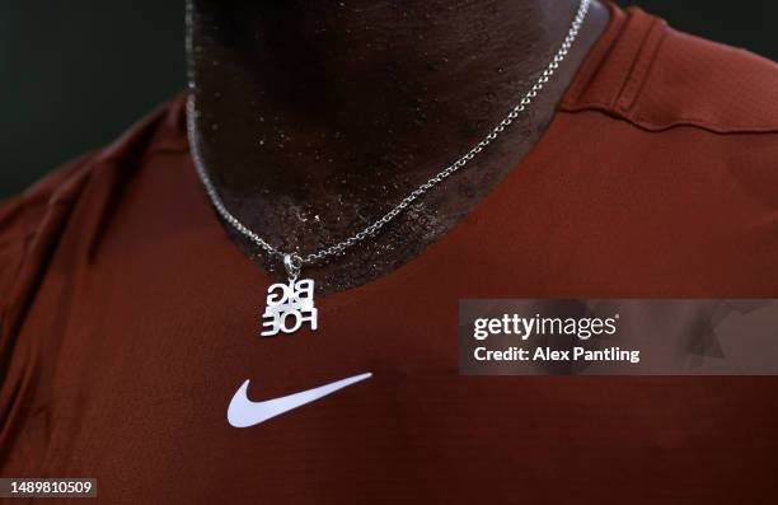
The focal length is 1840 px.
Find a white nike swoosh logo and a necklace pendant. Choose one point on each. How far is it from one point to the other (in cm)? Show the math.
White nike swoosh logo: at (279, 405), depth ≈ 60.0 cm
Necklace pendant: at (290, 303), depth ≈ 61.7 cm
Offset in the image plane ≈ 3.3 cm
Depth offset = 61.7 - 60.0 = 1.7 cm
Distance = √(offset in the image plane² + depth offset²) = √(3.3² + 1.7²) = 3.7 cm
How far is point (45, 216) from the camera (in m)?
0.684
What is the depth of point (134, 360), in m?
0.637
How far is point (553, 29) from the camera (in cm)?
63.2
